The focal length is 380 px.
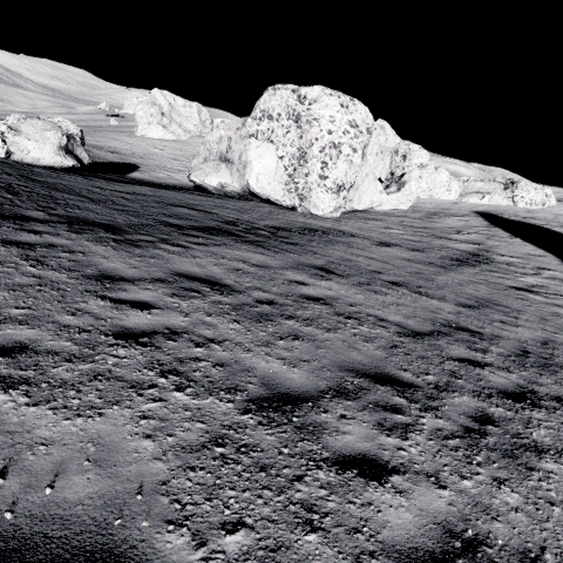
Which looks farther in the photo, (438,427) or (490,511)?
(438,427)

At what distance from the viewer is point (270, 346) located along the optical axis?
5.50 meters

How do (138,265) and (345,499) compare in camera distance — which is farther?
(138,265)

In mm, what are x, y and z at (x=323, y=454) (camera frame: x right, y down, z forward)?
(412, 1696, 3546)

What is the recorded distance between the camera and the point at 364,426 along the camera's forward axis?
162 inches

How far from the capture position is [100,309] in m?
5.49

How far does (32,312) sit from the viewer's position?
4980mm

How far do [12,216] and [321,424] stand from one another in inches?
352

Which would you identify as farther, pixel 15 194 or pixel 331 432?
pixel 15 194

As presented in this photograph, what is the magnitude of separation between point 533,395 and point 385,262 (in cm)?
858

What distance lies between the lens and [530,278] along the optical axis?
16842 mm

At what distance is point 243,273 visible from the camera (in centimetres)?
873

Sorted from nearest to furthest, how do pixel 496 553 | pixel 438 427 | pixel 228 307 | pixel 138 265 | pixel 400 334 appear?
pixel 496 553
pixel 438 427
pixel 228 307
pixel 400 334
pixel 138 265

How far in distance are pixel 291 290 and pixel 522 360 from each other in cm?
499

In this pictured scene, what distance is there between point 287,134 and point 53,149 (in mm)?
13297

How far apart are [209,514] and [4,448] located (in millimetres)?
1664

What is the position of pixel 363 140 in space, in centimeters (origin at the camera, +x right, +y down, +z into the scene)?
(508, -864, 2360)

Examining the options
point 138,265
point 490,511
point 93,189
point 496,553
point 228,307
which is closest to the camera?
point 496,553

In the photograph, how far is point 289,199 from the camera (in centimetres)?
2470

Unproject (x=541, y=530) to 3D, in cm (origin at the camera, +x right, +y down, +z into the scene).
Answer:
(237, 227, 317)

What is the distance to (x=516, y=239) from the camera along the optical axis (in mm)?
25608

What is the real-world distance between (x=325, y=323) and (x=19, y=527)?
524 cm

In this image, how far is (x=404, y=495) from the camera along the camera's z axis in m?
3.25
